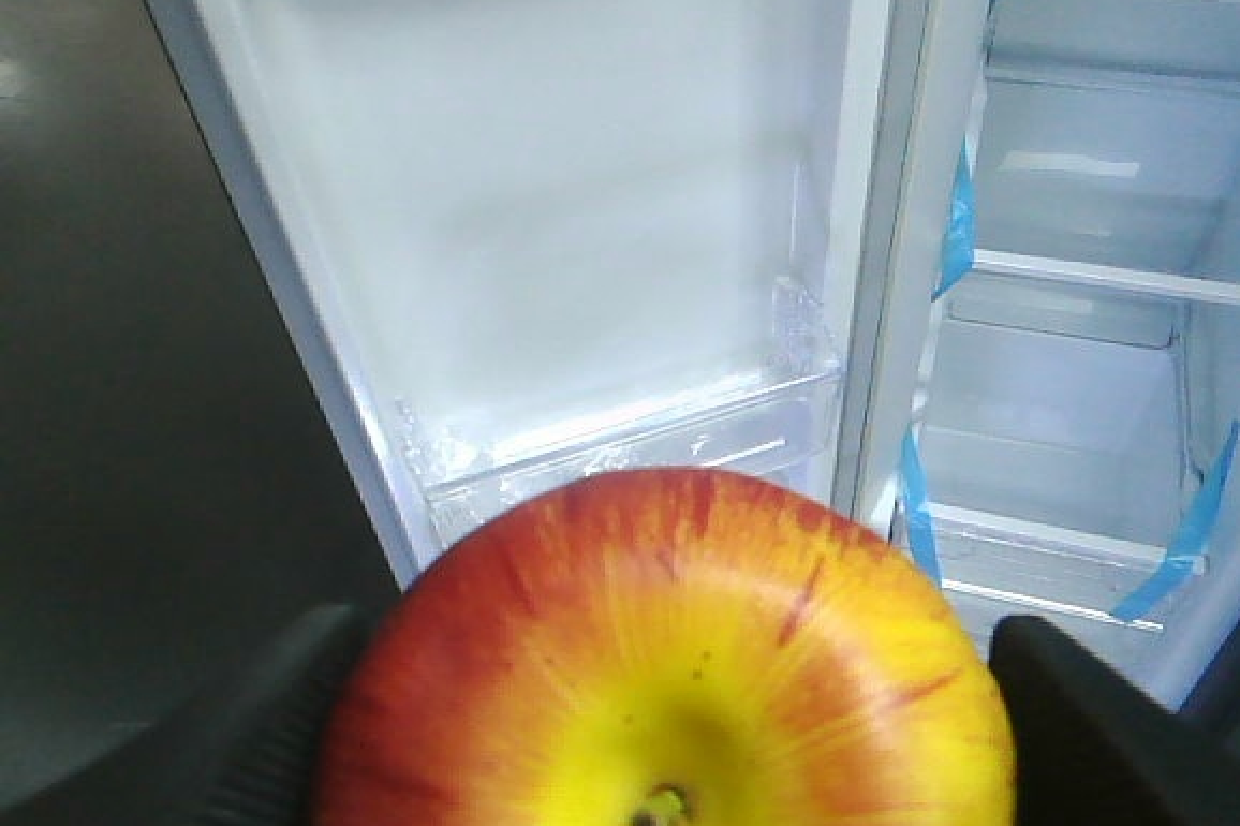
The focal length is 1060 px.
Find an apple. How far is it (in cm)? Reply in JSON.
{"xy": [670, 726], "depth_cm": 9.5}
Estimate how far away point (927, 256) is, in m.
0.869
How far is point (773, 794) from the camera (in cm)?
9.3
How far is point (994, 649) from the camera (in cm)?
11.5
